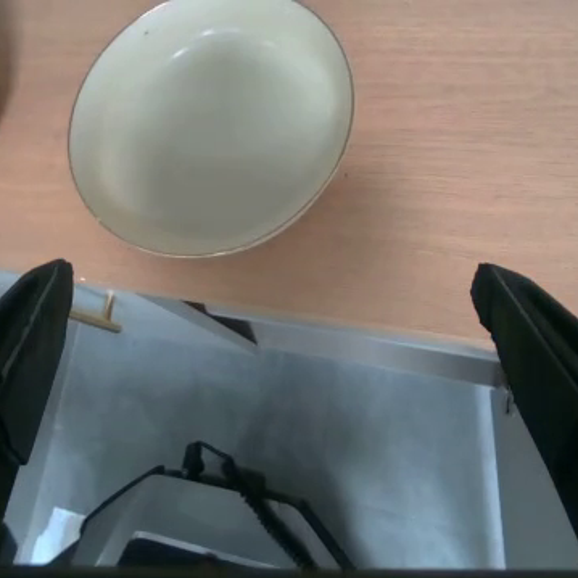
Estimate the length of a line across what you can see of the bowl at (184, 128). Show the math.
Real span: about 13.5 cm
Edges: (70, 128), (350, 128)
Span in the image = 350 - 70 = 280 px
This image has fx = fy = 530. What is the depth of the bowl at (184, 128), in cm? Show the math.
Depth = focal length * real span / span in the image = 530 * 13.5 / 280 = 25.6 cm
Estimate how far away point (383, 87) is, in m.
0.240
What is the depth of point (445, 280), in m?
0.211
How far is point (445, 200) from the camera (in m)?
0.219
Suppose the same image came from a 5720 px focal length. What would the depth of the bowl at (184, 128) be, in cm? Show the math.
Depth = focal length * real span / span in the image = 5720 * 13.5 / 280 = 275.8 cm
